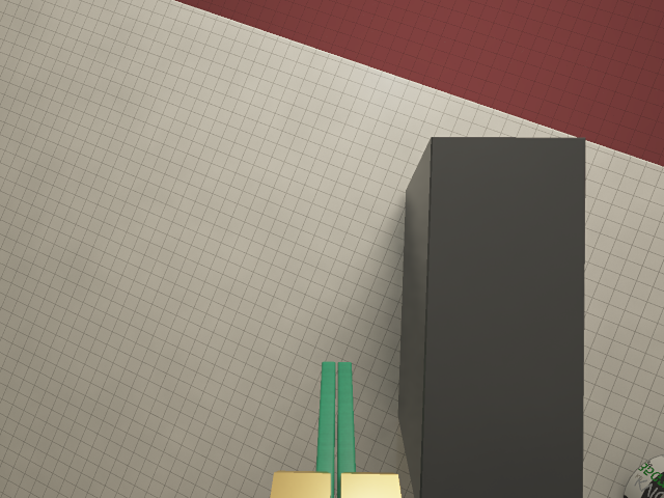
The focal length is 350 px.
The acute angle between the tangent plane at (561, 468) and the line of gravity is 90°.
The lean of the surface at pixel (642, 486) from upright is 0°.
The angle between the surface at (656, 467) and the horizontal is 90°.
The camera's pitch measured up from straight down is 7°.
